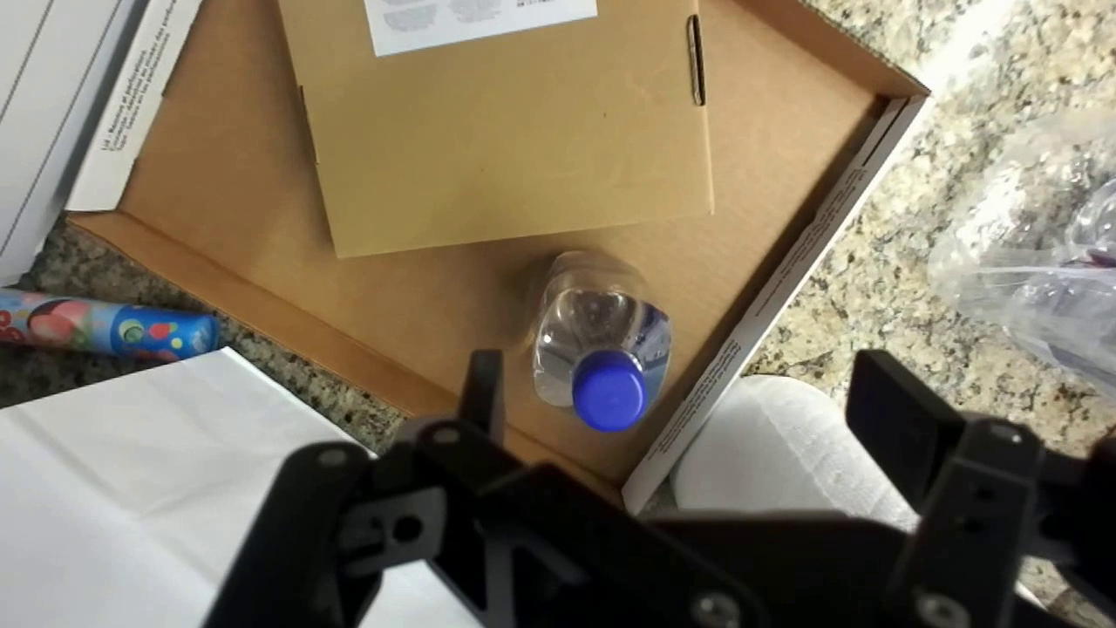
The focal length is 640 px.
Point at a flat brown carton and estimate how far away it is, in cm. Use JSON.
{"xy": [514, 148], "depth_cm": 36.0}
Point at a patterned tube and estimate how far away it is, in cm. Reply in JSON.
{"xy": [130, 329], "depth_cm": 40.3}
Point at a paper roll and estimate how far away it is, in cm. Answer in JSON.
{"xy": [776, 444], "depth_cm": 34.5}
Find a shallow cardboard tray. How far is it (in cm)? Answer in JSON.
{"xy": [418, 315], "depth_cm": 43.0}
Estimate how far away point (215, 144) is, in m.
0.404
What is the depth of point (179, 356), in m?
0.406
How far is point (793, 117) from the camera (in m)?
0.400
